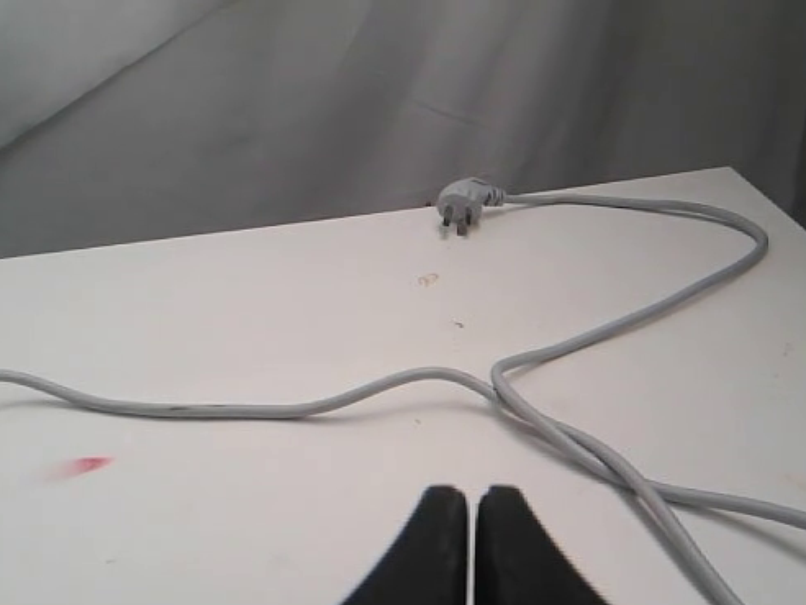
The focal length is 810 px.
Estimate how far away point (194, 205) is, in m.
0.916
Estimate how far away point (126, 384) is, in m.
0.486
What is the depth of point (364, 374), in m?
0.476
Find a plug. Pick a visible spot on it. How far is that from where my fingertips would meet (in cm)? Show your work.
Where the fingertips would meet: at (470, 586), depth ~ 12.0 cm
Plug: at (464, 197), depth ~ 61.9 cm
Forward = object depth - fingertip depth = 61.9 - 12.0 = 49.9 cm
Right of the fingertips ~ 0.1 cm
Down from the fingertips ~ -15.8 cm
Straight-line distance = sqrt(forward**2 + right**2 + down**2) = sqrt(49.9**2 + 0.1**2 + (-15.8)**2) = 52.3 cm
